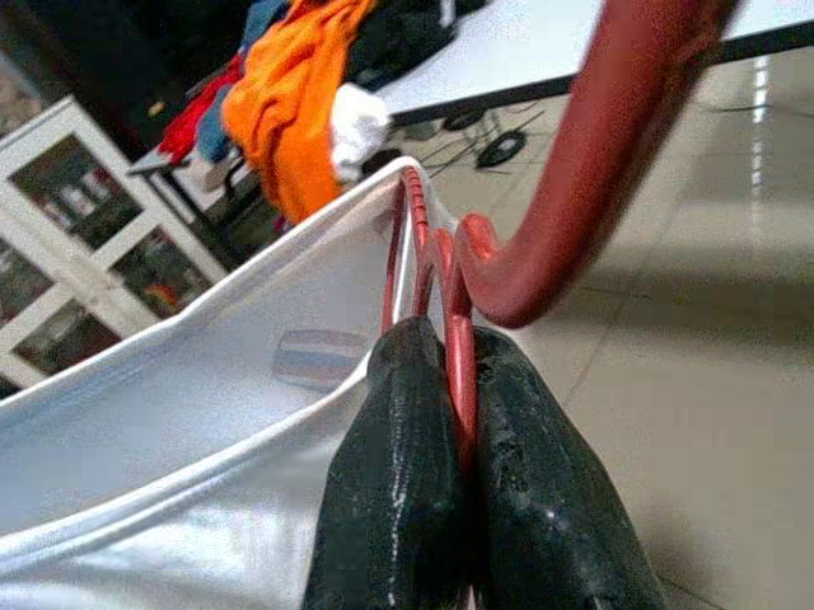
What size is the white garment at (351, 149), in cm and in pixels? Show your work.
Actual size ≈ 12.6 cm
Endpoints: (342, 182), (368, 92)
Apparent size = √((368 − 342)² + (182 − 92)²) = 94 px
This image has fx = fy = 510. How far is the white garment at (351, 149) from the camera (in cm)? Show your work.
Distance from the camera = focal length × actual size / apparent size = 510 × 12.6 / 94 = 68.4 cm
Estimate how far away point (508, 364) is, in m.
0.07
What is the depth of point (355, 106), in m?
0.66
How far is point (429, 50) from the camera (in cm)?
72.1
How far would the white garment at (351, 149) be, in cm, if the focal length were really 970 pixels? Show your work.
Distance from the camera = focal length × actual size / apparent size = 970 × 12.6 / 94 = 130.0 cm
